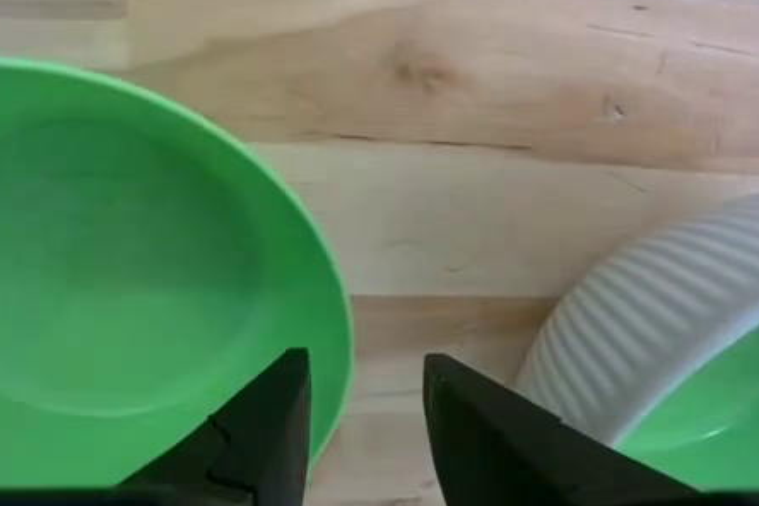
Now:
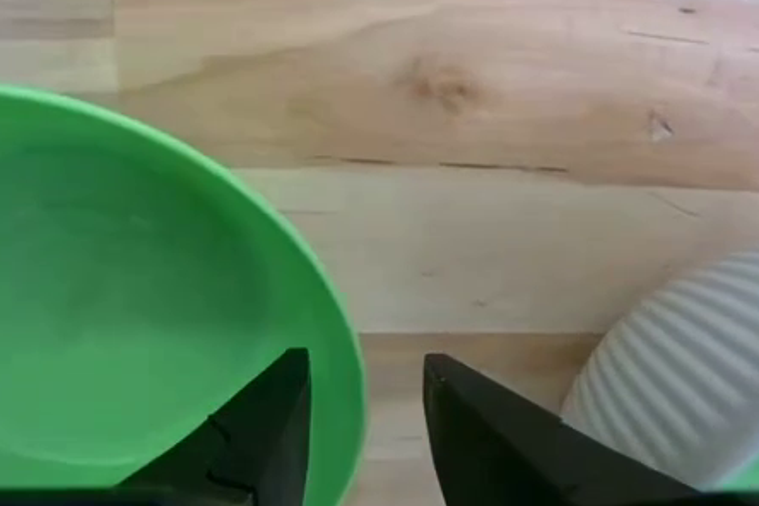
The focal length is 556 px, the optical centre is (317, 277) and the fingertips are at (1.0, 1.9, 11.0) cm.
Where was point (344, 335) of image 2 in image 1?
[337, 300]
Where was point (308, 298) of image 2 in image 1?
[305, 264]
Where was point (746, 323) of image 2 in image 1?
[692, 288]
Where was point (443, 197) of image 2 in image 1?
[422, 171]
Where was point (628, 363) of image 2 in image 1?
[585, 326]
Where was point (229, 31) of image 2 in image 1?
[231, 16]
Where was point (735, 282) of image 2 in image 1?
[681, 250]
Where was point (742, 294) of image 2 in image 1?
[687, 261]
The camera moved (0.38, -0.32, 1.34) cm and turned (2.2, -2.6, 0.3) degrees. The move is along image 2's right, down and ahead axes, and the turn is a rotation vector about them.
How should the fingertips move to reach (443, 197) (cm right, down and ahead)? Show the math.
In image 1: (422, 171)
Lens distortion: small
Without the rotation = (422, 171) rotated by (-2.2, 2.6, -0.3) degrees = (447, 191)
Disparity in y = 191 − 197 = -6 px, too small to triangulate
Depth ≈ 12.9 cm
Right of the camera = (x − centre x) × depth ÷ focal length = (443 − 317) × 12.9 ÷ 556 = 2.9 cm
Down from the camera = (y − centre y) × depth ÷ focal length = (197 − 277) × 12.9 ÷ 556 = -1.9 cm
Offset = (right, down, depth) − fingertips = (2.9, -1.9, 12.9) − (1.0, 1.9, 11.0) = (1.9, -3.8, 1.9) cm
Between the fingers? no
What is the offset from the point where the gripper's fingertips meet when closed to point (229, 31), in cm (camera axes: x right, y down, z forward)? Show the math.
In image 1: (231, 16)
Lens distortion: small
Without the rotation = (231, 16) rotated by (-2.2, 2.6, -0.3) degrees = (257, 43)
Disparity in x = 257 − 229 = 28 px
Pixels from centre = 257 − 317 = -60 px
Depth = (focal length × move right − pixels from centre × move ahead) ÷ disparity = (556 × 0.38 − (-60) × 1.34) ÷ 28 = (211.28 − (-80.4)) ÷ 28 = 291.68 ÷ 28 = 10.4 cm
Right of the camera = (x − centre x) × depth ÷ focal length = (229 − 317) × 10.4 ÷ 556 = -1.6 cm
Down from the camera = (y − centre y) × depth ÷ focal length = (31 − 277) × 10.4 ÷ 556 = -4.6 cm
Offset = (right, down, depth) − fingertips = (-1.6, -4.6, 10.4) − (1.0, 1.9, 11.0) = (-2.6, -6.5, -0.6) cm
Between the fingers? no
